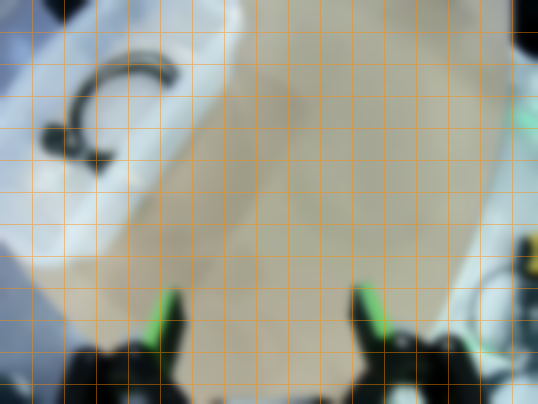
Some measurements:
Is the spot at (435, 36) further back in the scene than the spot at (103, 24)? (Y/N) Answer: Y
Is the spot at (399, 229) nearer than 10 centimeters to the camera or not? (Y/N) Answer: N
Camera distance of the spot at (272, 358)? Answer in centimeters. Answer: 30.3
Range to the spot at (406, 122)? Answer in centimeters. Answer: 37.1
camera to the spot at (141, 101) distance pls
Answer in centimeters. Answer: 35.6
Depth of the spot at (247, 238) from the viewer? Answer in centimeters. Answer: 33.2
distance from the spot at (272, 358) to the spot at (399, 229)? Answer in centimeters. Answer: 20.6
